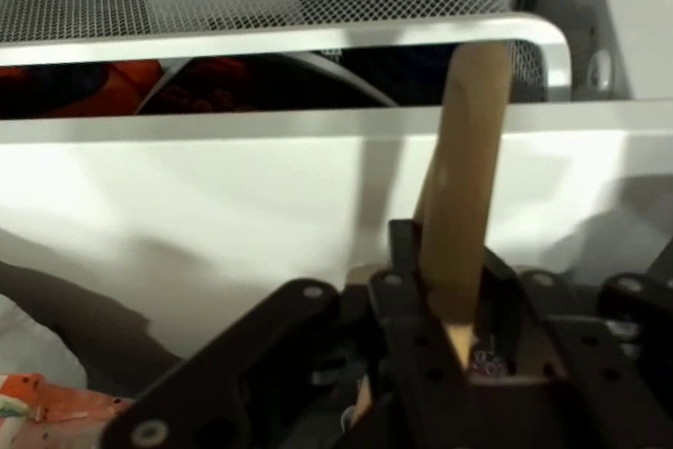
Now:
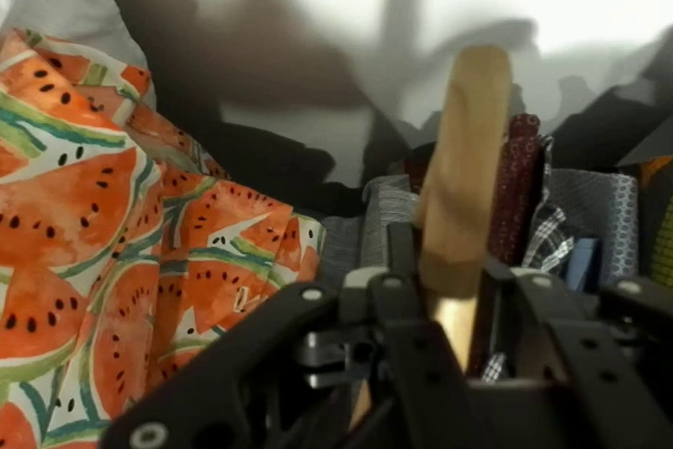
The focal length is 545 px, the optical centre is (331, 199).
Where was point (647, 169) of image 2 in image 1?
hidden
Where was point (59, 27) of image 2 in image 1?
out of view
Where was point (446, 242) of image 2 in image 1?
moved
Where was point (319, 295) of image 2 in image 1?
on the gripper
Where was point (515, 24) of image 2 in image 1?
hidden
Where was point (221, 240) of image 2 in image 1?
out of view
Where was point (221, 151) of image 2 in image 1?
hidden
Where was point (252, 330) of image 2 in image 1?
on the gripper
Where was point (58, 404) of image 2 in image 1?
out of view
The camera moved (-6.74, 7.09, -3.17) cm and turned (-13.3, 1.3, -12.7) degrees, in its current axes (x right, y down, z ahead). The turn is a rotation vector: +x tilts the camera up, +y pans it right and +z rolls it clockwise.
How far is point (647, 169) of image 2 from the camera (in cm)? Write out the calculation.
Match in image 1: hidden, so can't triangulate
Depth: about 29.6 cm
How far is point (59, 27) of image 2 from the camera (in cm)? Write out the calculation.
Match in image 1: out of view, so can't triangulate
Depth: about 35.7 cm
